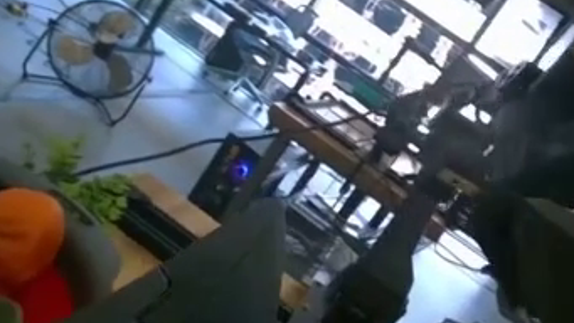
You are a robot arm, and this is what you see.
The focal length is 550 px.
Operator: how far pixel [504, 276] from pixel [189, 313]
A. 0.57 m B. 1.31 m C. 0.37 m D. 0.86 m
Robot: C
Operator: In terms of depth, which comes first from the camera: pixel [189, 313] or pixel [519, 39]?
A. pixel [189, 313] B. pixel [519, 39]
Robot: A
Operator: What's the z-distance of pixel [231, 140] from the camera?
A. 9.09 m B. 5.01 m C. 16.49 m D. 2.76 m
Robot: D
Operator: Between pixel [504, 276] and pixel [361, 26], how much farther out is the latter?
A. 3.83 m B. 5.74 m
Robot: A
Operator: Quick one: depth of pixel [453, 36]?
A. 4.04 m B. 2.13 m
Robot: A
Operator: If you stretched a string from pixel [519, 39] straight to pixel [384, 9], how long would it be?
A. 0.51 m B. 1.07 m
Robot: B
